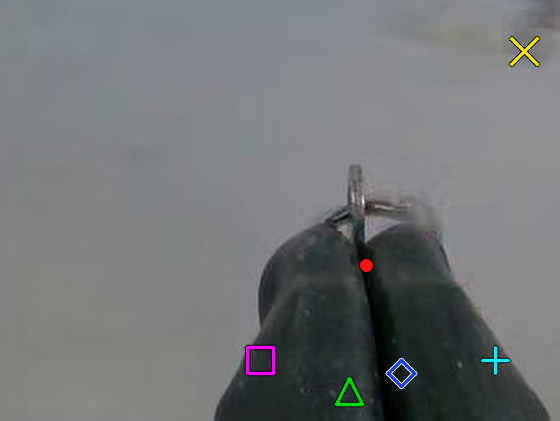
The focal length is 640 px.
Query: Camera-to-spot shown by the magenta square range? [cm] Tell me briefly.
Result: Roughly 6.6 cm from the viewpoint.
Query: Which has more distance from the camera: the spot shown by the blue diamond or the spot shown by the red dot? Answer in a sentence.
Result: The spot shown by the red dot is the more distant one.
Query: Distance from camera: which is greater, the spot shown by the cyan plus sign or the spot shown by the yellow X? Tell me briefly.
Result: Farther: the spot shown by the yellow X
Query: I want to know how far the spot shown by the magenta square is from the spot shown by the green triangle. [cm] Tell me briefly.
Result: 1.0 cm or so.
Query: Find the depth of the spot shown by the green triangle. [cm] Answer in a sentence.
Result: It's roughly 6.1 cm from the lens.
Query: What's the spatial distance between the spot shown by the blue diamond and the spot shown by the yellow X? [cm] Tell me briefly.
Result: Looks like 45.2 cm.
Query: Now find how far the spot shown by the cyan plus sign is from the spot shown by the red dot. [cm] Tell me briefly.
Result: Approximately 2.6 cm.
